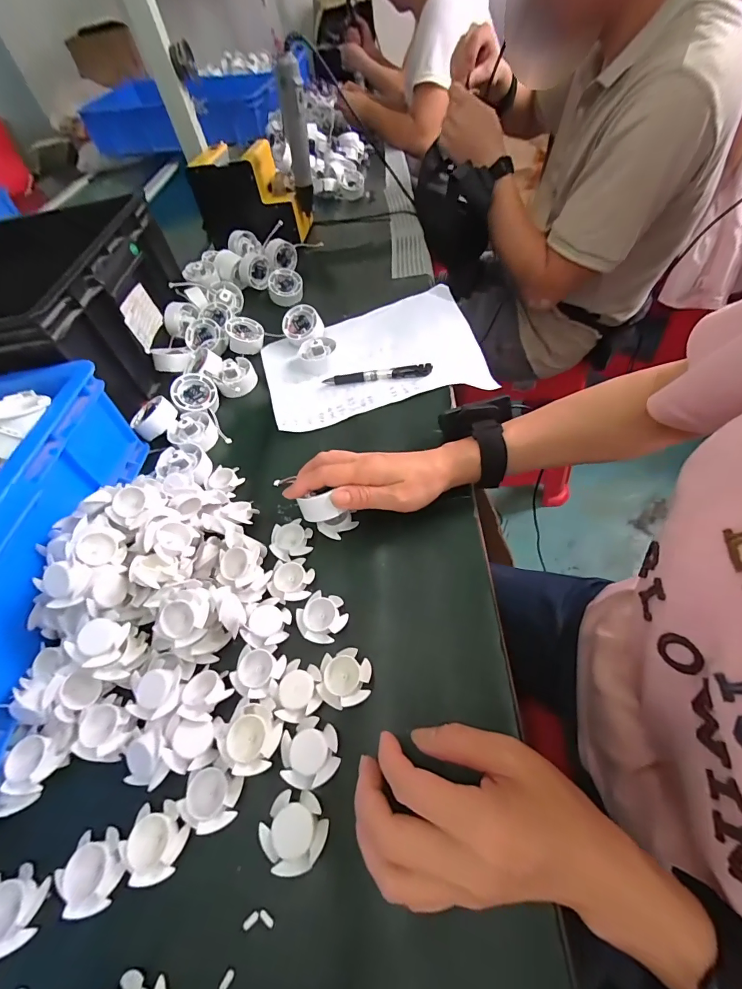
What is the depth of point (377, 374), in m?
0.509
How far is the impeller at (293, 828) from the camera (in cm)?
25.7
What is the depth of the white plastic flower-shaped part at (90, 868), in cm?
25.9
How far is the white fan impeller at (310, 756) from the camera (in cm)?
27.9
